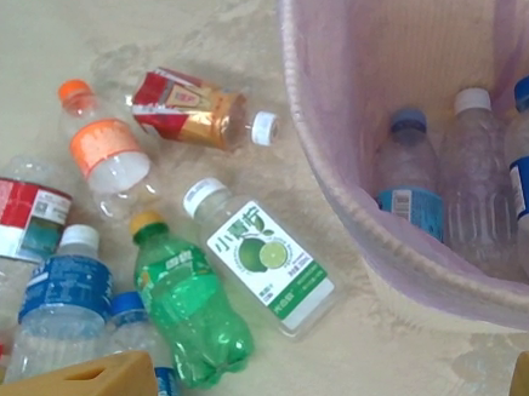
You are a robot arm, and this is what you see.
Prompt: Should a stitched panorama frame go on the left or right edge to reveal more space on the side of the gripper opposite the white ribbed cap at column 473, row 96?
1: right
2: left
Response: 2

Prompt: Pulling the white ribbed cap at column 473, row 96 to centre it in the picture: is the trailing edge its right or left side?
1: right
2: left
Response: 1

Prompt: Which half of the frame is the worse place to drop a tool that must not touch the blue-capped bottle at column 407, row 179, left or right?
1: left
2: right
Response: 2

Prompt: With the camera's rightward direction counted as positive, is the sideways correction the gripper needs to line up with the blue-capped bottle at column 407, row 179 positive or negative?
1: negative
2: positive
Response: 2

